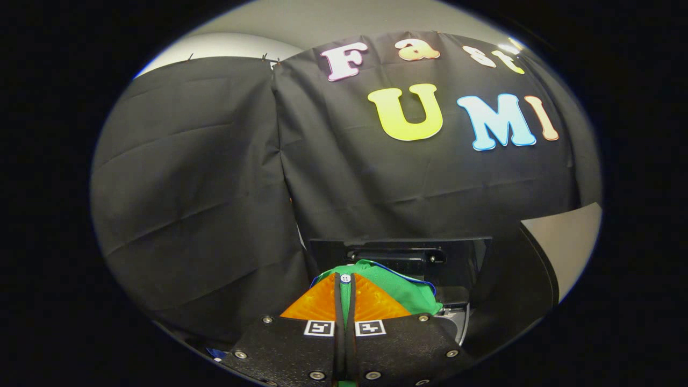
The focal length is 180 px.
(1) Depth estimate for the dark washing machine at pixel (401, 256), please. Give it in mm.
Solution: approx. 291 mm
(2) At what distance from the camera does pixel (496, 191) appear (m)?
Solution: approx. 0.575 m
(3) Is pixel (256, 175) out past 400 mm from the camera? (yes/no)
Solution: yes
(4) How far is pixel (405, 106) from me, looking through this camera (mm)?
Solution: approx. 656 mm
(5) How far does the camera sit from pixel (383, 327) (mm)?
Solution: approx. 64 mm
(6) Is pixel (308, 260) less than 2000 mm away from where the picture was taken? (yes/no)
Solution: yes
